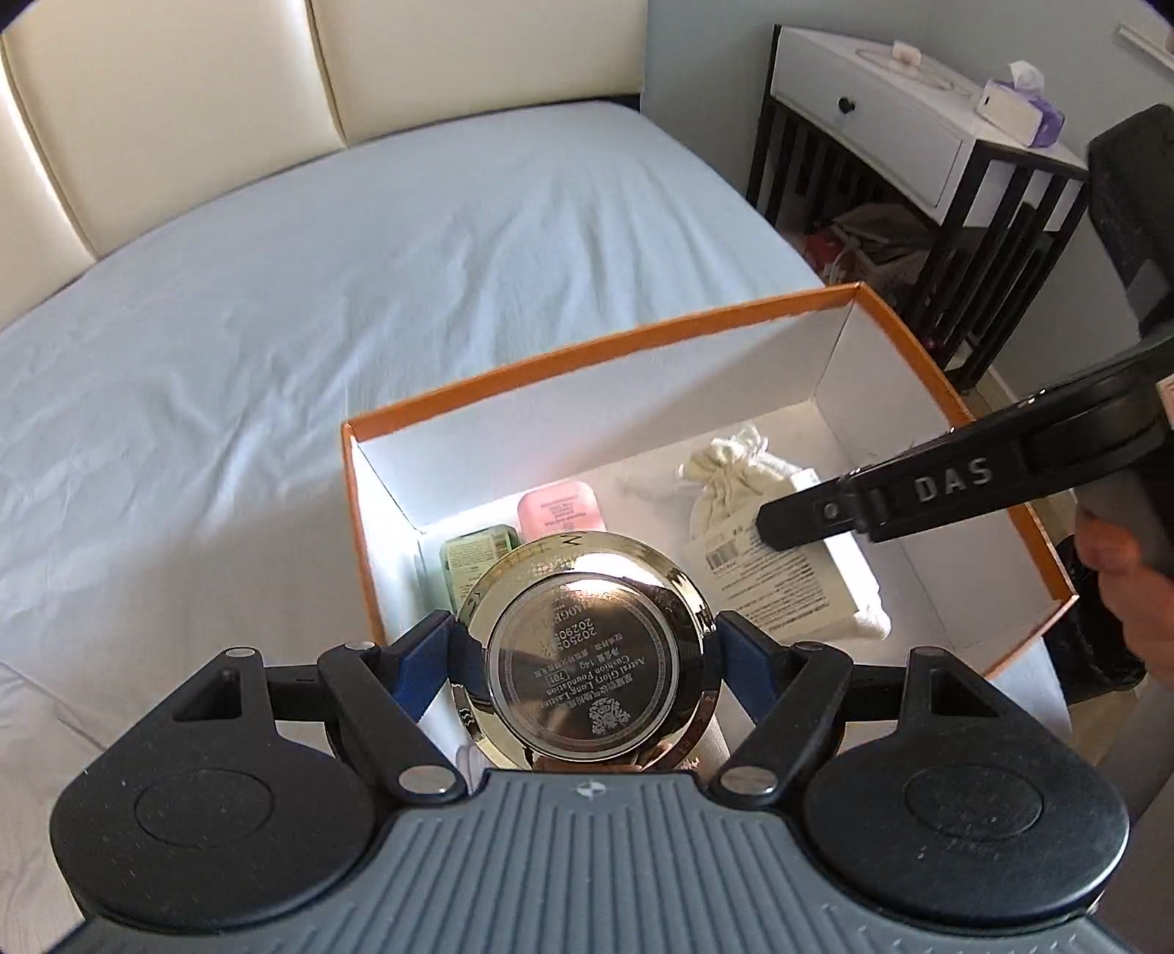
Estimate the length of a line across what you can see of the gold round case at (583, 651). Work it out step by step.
True size ≈ 5.3 cm
Edge pixels: (483, 651), (703, 651)
Size in pixels = 703 - 483 = 220 px
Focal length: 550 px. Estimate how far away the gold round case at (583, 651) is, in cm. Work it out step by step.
Depth = focal length × true size / size in pixels = 550 × 5.3 / 220 = 13.2 cm
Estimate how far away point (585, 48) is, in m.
0.57
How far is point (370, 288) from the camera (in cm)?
44.9
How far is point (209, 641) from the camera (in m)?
0.29
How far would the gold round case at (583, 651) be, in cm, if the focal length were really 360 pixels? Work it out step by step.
Depth = focal length × true size / size in pixels = 360 × 5.3 / 220 = 8.7 cm
